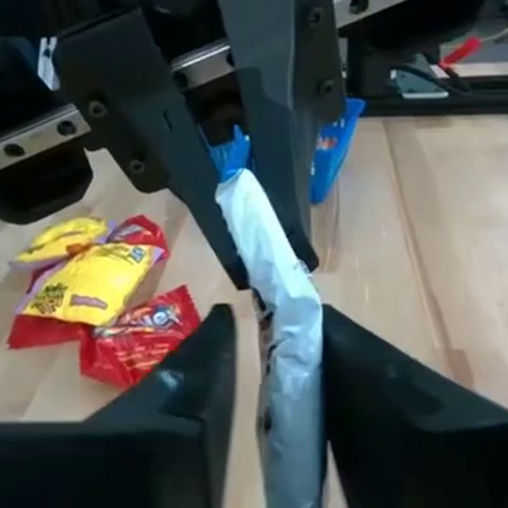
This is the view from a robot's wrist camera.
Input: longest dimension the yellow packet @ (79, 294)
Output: Roughly 8.8 centimetres
